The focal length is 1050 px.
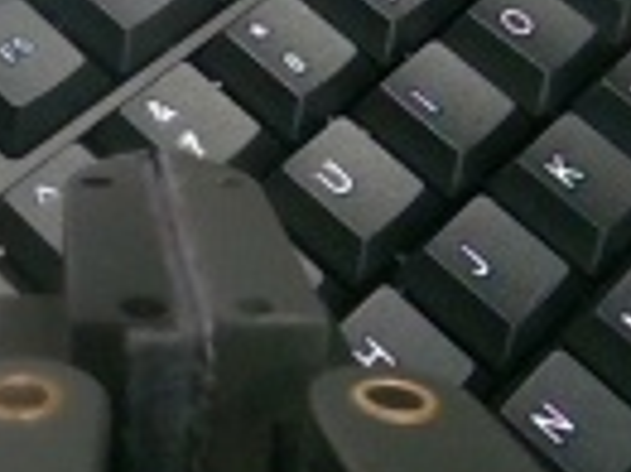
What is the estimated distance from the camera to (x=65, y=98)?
13.0 centimetres

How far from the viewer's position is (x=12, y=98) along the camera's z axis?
0.413ft

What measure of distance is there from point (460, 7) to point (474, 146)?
2.6 cm

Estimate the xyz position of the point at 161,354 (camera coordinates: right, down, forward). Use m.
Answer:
(-0.012, 0.009, 0.081)

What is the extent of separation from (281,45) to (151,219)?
0.051m

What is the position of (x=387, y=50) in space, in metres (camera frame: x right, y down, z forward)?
(0.009, -0.024, 0.145)

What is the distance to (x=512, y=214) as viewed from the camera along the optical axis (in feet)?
0.458

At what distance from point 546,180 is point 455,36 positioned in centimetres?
2.5

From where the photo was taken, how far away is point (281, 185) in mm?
131

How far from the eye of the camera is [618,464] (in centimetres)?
12.3

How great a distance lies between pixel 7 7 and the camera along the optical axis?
0.437 feet

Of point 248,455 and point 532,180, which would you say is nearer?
point 248,455

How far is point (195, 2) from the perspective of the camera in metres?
0.143

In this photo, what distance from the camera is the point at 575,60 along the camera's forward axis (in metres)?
0.152

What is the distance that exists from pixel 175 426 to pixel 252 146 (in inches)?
2.18

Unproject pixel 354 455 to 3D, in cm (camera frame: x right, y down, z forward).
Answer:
(0.2, 1.5, 7.2)

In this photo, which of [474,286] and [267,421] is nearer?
[267,421]

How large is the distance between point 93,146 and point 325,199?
2.9cm

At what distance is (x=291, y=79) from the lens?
13.7cm

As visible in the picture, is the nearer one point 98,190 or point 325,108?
point 98,190

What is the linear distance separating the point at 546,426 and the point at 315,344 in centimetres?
4.8

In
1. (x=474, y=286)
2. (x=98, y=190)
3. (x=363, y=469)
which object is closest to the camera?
(x=363, y=469)

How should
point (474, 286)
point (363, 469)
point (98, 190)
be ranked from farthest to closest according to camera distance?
point (474, 286), point (98, 190), point (363, 469)
